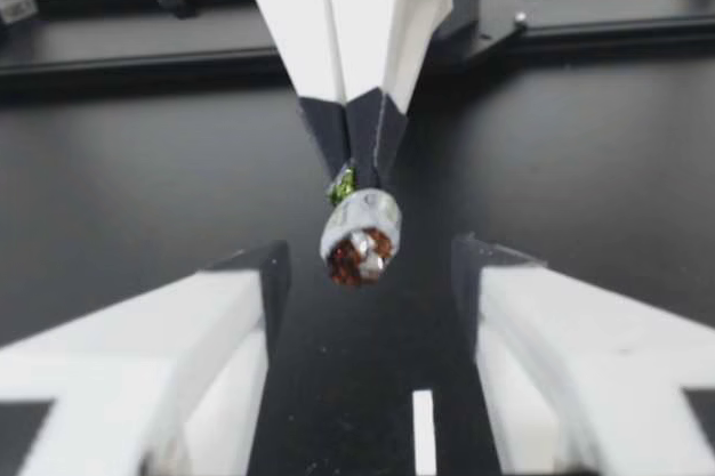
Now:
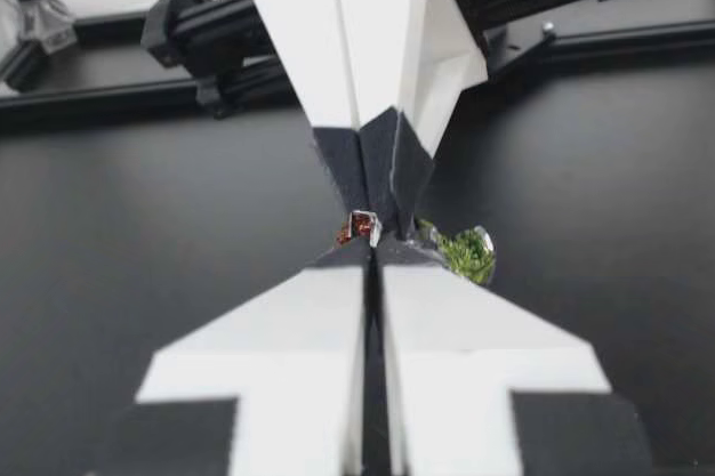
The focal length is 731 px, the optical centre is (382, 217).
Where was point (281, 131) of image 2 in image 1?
[248, 114]
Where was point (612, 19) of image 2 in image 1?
[584, 12]
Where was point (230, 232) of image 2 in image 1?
[193, 216]
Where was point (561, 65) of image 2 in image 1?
[531, 57]
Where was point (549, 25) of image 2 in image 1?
[522, 16]
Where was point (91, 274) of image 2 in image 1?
[49, 256]
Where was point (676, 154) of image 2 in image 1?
[642, 151]
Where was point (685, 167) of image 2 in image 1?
[650, 164]
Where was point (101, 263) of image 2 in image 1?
[58, 244]
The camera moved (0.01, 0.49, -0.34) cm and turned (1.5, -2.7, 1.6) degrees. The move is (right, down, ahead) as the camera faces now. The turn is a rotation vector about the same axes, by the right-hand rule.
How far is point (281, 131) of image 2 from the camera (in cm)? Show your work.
In image 1: (248, 114)
Lens distortion: small
With the camera's turn undone = (248, 114) rotated by (-1.5, 2.7, -1.6) degrees = (281, 137)
Parallax in y = 137 - 131 = 6 px, too small to triangulate
Depth ≈ 58.7 cm
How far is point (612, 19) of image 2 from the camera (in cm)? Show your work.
In image 1: (584, 12)
Lens distortion: small
With the camera's turn undone = (584, 12) rotated by (-1.5, 2.7, -1.6) degrees = (614, 24)
Parallax in y = 24 - 19 = 5 px, too small to triangulate
Depth ≈ 64.8 cm
